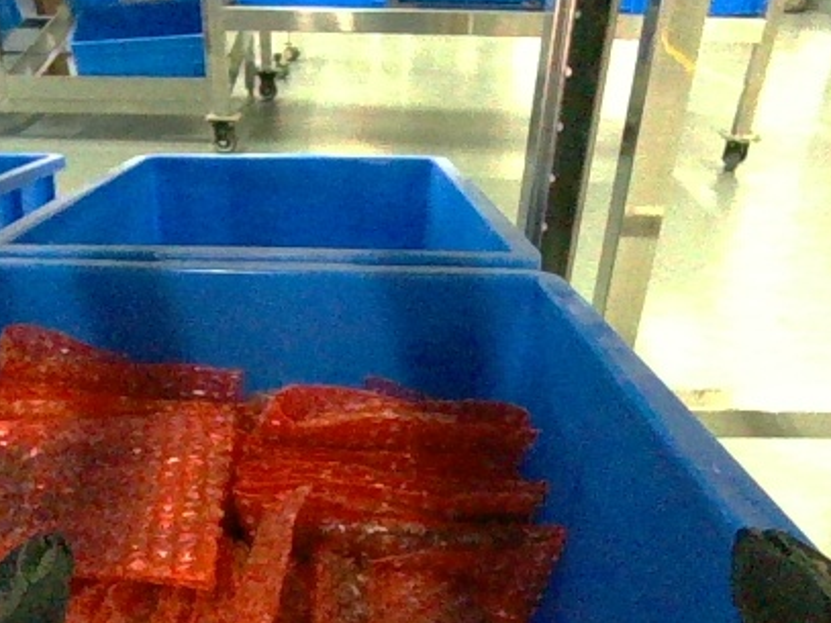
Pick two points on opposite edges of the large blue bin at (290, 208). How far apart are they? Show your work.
Real size ≈ 35.4 cm
Edges: (48, 204), (499, 212)
Size in the image = √((499 - 48)² + (212 - 204)²) = 451 px
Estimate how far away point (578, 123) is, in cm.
72.2
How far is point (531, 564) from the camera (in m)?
0.382
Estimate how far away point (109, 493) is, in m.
0.367
